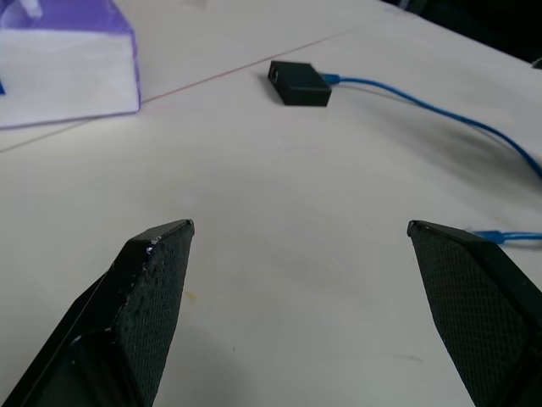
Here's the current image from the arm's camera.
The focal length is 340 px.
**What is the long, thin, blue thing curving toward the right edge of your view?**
A cable.

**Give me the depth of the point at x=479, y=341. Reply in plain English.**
The point at x=479, y=341 sits about 6.9 cm away.

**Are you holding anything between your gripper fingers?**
No, nothing.

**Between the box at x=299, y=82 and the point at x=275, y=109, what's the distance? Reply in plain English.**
The distance is about 3.4 cm.

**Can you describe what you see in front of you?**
My two dark gripper fingers are open over a white surface with a small black box on a blue cable, a purple and white object at the upper left, and a thin reddish line.

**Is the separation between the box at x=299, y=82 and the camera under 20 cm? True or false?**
False.

